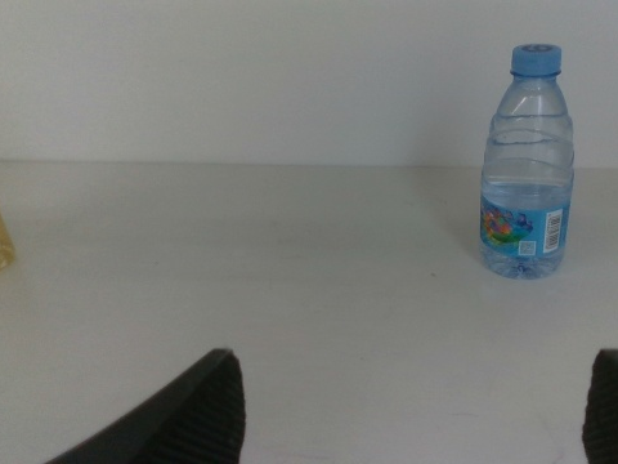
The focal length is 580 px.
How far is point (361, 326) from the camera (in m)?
0.40
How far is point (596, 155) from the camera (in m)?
0.62
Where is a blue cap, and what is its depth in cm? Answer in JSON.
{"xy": [536, 57], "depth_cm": 37.4}
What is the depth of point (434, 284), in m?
0.45
